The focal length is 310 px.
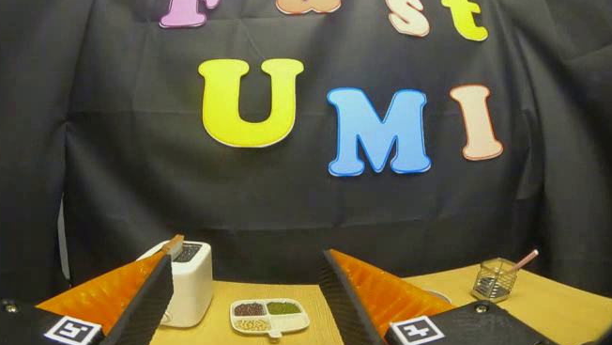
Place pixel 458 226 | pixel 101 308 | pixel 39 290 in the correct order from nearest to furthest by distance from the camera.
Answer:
pixel 101 308 → pixel 39 290 → pixel 458 226

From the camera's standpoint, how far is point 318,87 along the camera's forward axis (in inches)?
35.63

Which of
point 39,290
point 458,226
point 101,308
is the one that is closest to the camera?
point 101,308

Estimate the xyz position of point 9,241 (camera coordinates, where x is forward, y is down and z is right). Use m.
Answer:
(0.480, 0.238, -0.711)

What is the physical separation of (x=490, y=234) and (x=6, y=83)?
1.60 metres

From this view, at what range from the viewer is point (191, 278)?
46.9 cm

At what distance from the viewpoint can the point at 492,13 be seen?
113.1cm

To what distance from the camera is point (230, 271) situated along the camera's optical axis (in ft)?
2.63

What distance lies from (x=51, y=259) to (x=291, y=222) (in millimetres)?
714

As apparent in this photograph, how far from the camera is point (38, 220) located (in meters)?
0.59

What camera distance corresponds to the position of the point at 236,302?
0.61m

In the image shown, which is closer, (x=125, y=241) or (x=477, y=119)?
(x=125, y=241)

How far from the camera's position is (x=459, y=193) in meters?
0.95

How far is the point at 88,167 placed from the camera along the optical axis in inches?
28.95

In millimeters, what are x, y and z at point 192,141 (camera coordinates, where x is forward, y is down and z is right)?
(807, -95, -312)

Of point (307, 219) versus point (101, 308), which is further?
point (307, 219)

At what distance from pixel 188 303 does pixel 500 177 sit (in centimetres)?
109.1

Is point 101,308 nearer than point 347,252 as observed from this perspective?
Yes

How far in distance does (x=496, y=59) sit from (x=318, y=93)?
86.5cm

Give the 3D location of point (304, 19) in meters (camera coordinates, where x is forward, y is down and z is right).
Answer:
(0.929, -0.591, 0.014)

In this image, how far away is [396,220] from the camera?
0.90 meters

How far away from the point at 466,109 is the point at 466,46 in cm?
34.1

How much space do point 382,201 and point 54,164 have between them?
97.7 centimetres
